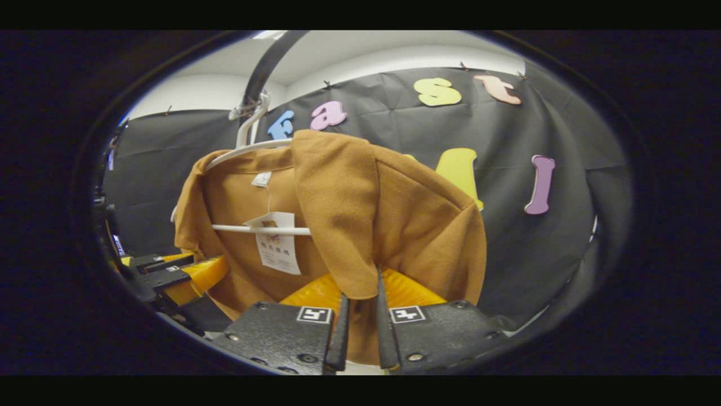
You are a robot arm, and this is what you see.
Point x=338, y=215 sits 4.2 inches from the camera.
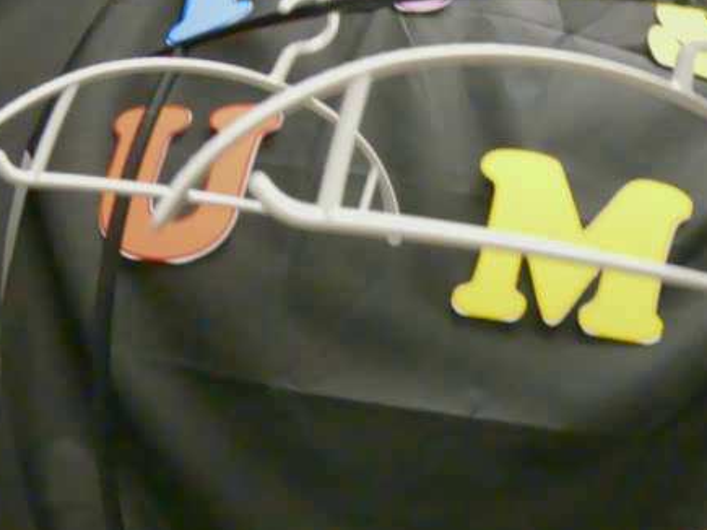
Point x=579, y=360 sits 27.2 inches from the camera.
